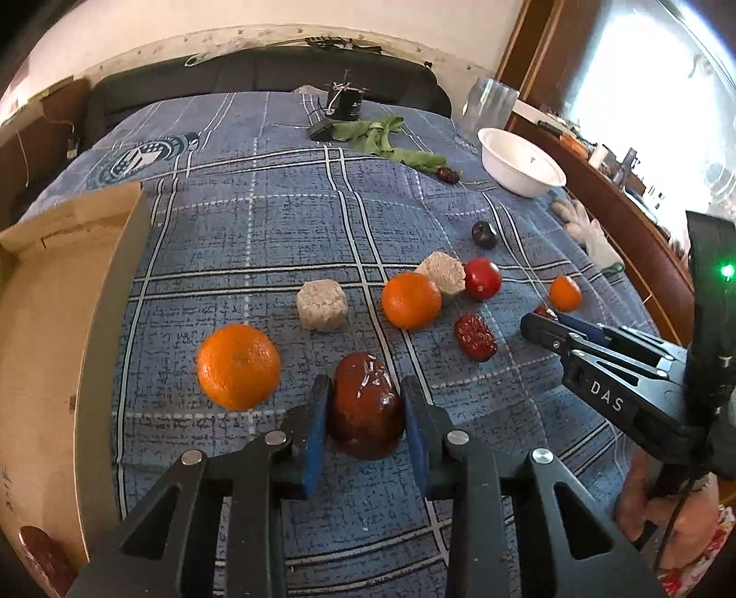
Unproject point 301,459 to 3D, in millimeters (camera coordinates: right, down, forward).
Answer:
(-19, 42, 71)

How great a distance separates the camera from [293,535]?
84mm

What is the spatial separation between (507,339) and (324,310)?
0.402 feet

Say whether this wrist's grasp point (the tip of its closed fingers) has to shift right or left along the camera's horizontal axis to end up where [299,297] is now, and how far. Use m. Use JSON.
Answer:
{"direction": "left", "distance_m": 0.033}

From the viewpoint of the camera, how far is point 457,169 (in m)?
0.332

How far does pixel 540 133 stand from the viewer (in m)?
0.701

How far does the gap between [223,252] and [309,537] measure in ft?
0.546

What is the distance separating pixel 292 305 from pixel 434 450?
11.0cm

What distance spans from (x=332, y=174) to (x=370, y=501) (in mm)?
256

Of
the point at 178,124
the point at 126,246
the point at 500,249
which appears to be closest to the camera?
the point at 126,246

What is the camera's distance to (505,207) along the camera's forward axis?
252 mm

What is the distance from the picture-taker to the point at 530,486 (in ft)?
0.184

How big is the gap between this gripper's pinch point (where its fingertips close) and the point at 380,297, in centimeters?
5.9

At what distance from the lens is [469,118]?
1.309 ft

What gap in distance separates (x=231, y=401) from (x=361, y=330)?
0.079 metres

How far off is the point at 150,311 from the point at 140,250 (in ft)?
0.175

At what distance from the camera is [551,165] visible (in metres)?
0.336

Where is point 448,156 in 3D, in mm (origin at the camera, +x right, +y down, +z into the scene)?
(120, -225, 360)

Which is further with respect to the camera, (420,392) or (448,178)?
(448,178)

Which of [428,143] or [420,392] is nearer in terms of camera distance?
[420,392]

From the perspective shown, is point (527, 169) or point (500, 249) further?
point (527, 169)

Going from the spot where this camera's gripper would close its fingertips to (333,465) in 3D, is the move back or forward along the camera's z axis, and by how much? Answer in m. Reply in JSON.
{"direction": "back", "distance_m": 0.024}

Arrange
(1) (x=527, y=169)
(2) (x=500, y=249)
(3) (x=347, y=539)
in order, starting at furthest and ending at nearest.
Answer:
1. (1) (x=527, y=169)
2. (2) (x=500, y=249)
3. (3) (x=347, y=539)

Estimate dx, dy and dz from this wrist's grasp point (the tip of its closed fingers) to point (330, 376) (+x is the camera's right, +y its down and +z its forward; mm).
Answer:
(-17, -3, 2)

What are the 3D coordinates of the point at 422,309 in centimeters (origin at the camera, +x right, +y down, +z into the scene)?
(2.9, 0.0, 14.8)

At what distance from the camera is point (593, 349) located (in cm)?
11.2

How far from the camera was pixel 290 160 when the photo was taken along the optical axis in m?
0.239
